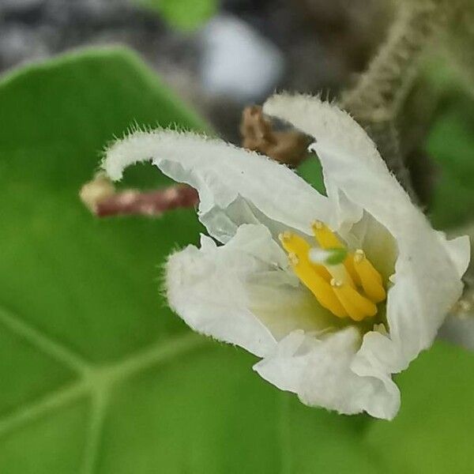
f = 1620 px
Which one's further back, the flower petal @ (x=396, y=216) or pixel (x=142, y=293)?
pixel (x=142, y=293)
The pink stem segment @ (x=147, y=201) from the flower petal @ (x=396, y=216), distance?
roughly 24 millimetres
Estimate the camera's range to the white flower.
roughly 114 millimetres
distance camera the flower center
roughly 110 millimetres
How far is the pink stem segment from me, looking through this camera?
roughly 120 millimetres
